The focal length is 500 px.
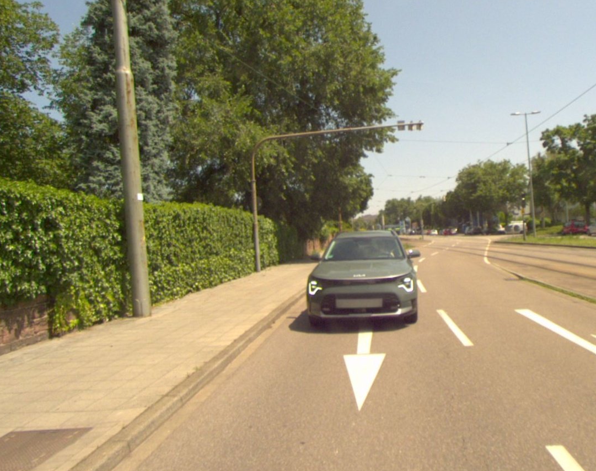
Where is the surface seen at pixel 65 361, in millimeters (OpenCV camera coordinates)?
(-3044, 1717, 7473)

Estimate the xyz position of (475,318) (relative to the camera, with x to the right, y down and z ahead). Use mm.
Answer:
(3618, 1656, 9564)

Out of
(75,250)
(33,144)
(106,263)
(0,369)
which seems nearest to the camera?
(0,369)

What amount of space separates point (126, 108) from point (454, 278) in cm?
1213

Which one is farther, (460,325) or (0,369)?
(460,325)

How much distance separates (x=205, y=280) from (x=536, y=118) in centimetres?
3265

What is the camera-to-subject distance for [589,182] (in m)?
48.5

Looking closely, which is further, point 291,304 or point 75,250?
point 291,304

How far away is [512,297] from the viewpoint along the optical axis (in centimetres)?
1219

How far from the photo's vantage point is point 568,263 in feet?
65.1

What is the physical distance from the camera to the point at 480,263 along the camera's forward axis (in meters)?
23.8

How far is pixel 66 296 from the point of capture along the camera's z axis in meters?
8.44

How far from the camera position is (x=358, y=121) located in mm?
27416

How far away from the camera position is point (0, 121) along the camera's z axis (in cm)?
1941

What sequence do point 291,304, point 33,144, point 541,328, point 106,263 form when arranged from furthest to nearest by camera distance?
1. point 33,144
2. point 291,304
3. point 106,263
4. point 541,328

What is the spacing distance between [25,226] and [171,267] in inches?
210

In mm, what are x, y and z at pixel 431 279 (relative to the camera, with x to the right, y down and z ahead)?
(4997, 1588, 17592)

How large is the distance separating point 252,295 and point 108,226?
15.6 feet

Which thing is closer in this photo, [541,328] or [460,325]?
[541,328]

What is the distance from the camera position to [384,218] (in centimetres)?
5820

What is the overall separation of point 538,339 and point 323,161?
66.1 feet

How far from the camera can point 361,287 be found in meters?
7.53

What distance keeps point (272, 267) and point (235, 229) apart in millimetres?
7236
